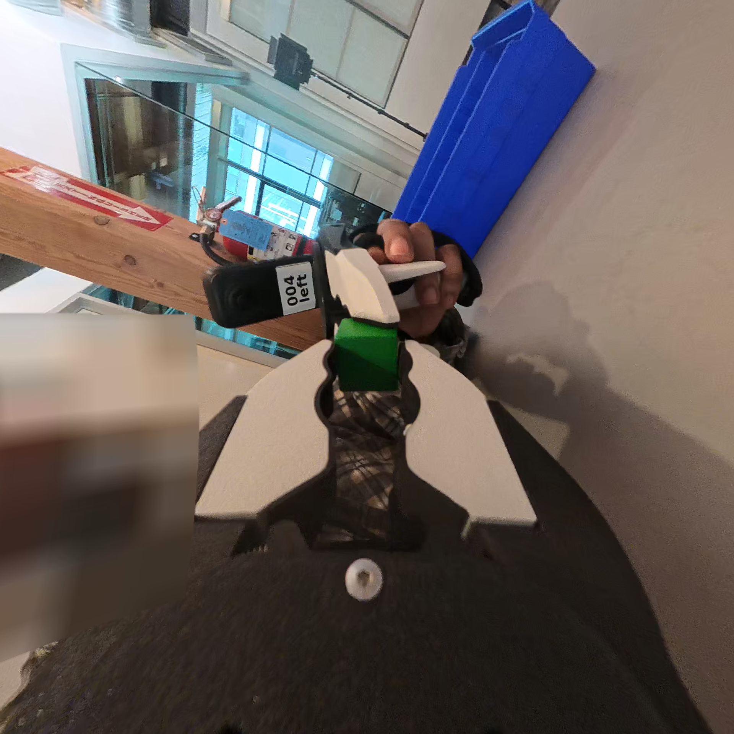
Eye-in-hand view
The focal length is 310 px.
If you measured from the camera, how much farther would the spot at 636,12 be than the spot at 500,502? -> It's 234mm deeper.
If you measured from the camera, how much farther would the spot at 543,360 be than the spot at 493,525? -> It's 212mm deeper.
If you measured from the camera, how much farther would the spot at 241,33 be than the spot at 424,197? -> It's 3019mm deeper.
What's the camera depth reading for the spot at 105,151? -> Depth: 2655mm.
